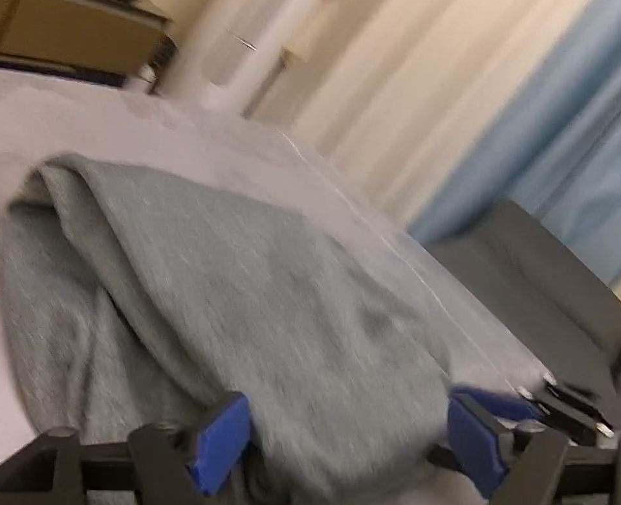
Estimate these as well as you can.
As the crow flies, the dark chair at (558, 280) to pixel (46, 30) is 1.8 m.
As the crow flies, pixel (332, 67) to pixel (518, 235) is 1.0 m.
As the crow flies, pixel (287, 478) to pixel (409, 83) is 1.8 m.
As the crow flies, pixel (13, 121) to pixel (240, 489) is 0.3 m.
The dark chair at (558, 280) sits 1.4 m from the camera.
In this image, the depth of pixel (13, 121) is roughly 0.3 m.
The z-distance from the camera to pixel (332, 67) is 1.9 m.
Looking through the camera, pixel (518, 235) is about 1.6 m away.
